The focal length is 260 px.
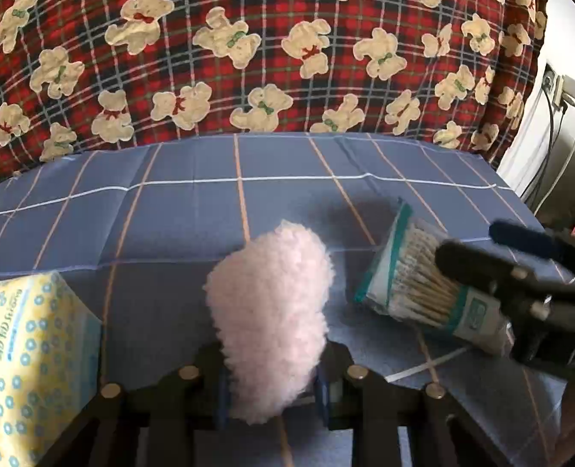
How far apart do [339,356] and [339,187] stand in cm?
17.5

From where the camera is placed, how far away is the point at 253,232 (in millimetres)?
179

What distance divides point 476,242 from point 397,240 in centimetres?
14.3

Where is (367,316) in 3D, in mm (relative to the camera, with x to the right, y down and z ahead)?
(47, 47, 141)

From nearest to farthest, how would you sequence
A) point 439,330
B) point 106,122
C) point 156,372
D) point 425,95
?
point 156,372 < point 439,330 < point 106,122 < point 425,95

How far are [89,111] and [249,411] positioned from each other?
0.332m

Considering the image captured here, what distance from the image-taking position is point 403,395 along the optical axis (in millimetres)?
64

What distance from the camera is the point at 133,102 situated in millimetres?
236

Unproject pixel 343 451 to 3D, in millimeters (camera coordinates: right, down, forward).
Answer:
(27, 97, 86)

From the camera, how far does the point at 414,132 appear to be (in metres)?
0.351

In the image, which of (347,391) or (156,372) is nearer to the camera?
(347,391)

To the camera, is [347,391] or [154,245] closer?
[347,391]

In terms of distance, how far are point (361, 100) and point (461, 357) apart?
310 millimetres

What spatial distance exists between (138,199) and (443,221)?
27.6 centimetres

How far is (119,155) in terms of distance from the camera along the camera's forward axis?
24.7cm

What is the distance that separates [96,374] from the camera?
3.55 inches

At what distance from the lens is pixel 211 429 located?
5.7cm

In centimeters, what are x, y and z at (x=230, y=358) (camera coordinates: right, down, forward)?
(-1.9, 4.1, 7.7)

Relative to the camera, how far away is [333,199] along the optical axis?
21.8cm

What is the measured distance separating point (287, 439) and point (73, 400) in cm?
9.6

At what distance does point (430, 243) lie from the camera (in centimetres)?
12.8

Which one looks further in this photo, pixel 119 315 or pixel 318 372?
pixel 119 315

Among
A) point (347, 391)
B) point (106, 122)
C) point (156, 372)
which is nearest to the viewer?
point (347, 391)
